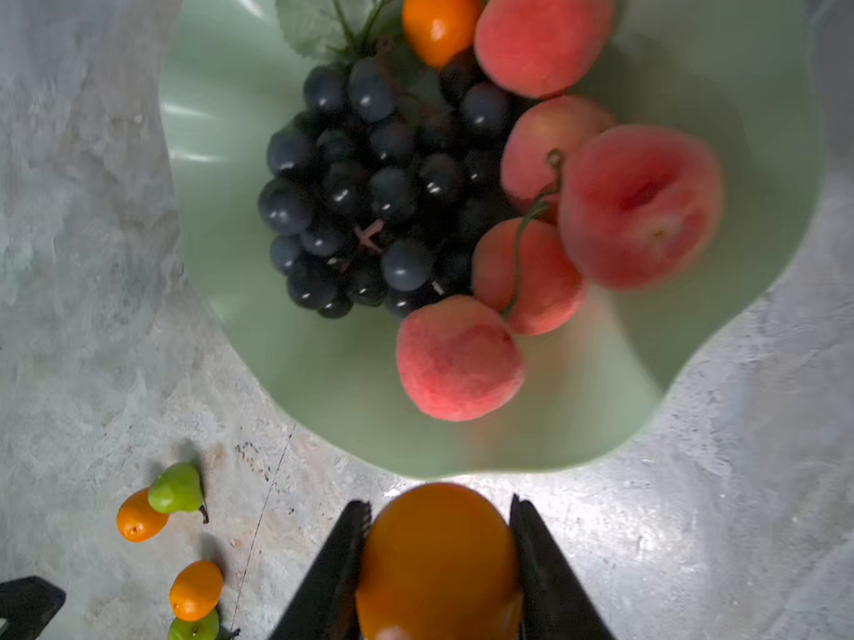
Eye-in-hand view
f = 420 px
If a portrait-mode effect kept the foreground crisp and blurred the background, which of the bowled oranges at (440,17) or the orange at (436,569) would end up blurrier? The bowled oranges
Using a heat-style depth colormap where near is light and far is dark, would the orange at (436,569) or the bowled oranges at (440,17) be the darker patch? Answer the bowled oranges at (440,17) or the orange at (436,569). The bowled oranges
